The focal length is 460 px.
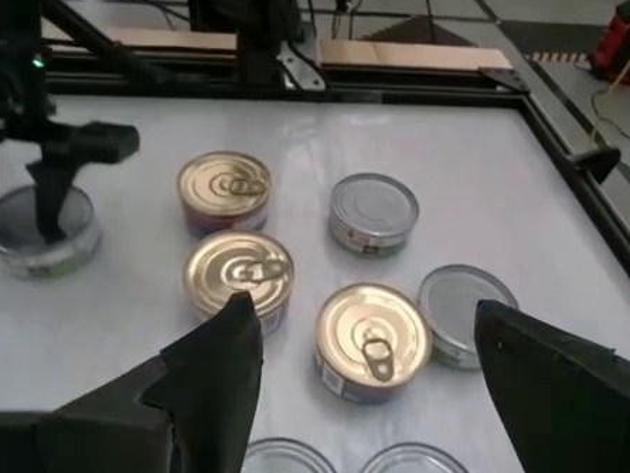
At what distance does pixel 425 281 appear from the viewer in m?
0.384

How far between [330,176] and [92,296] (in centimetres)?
26.4

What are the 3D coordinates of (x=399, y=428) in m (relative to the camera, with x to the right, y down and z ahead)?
(0.063, 0.141, 0.334)

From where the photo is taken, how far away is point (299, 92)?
589mm

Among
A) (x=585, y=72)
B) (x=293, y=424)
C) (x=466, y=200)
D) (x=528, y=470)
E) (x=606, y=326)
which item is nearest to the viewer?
(x=528, y=470)

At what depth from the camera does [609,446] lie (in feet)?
0.202

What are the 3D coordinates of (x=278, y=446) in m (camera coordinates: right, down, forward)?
(-0.023, 0.132, 0.287)

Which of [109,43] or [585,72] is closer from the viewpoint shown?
[109,43]

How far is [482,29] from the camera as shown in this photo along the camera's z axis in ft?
9.130

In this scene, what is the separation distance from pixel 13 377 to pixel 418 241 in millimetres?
357

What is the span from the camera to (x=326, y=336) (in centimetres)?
33.1

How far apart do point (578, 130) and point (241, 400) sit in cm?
247.1

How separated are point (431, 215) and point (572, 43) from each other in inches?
117.19

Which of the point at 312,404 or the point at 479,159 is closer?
the point at 312,404

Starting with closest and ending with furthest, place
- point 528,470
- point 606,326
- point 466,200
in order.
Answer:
point 528,470 → point 606,326 → point 466,200

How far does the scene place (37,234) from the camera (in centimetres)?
37.7

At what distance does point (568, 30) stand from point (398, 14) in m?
1.132

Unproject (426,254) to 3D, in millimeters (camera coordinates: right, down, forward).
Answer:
(110, 17, 446)

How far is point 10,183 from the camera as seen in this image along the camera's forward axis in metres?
0.455

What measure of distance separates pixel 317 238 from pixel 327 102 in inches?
9.24

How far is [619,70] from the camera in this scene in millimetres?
2421

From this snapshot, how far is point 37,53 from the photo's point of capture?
0.314 metres

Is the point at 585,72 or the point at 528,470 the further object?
the point at 585,72
